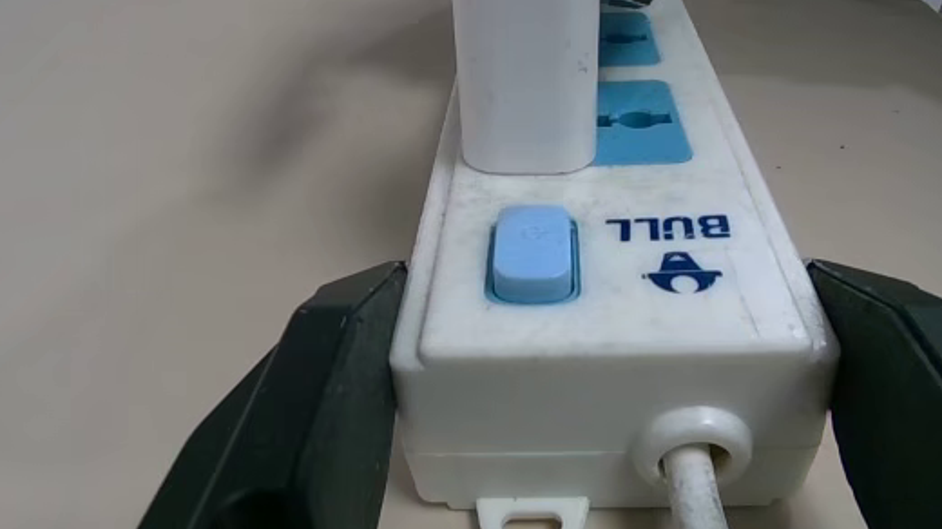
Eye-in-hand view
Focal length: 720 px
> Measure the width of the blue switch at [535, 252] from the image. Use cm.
1.2 cm
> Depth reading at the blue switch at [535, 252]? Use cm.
9.8 cm
